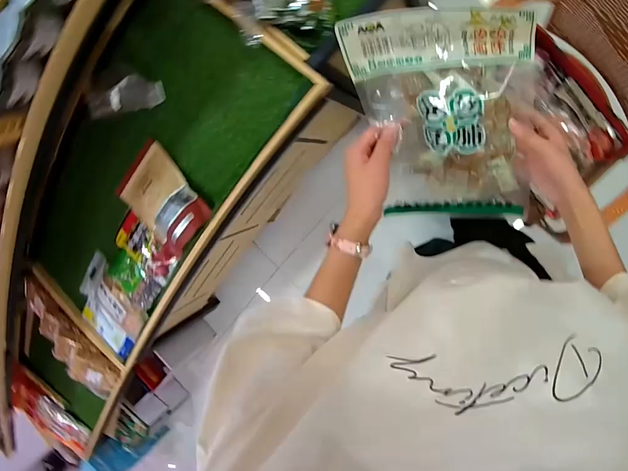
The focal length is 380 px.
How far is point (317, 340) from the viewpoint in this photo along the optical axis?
39.0 cm

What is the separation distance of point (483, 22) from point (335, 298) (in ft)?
1.18

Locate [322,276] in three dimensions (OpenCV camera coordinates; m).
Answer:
(0.010, 0.048, 0.447)

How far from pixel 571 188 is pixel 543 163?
45mm

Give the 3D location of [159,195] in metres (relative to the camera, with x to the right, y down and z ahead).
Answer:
(-0.412, -0.111, 0.945)

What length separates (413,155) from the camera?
46.9cm

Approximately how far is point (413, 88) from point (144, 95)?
772 millimetres

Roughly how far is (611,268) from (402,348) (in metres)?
0.28

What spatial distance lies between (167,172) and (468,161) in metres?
0.74

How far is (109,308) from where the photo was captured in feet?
3.54

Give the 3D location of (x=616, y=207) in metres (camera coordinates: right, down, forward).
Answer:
(0.635, -0.075, 0.615)

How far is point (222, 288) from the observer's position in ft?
5.82

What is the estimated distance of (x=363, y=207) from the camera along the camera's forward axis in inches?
17.40

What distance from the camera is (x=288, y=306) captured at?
44.2 cm

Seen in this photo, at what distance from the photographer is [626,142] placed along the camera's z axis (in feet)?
2.11

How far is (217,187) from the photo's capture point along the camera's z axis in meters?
0.92

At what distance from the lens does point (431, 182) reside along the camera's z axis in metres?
0.49

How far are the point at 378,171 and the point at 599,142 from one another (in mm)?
706
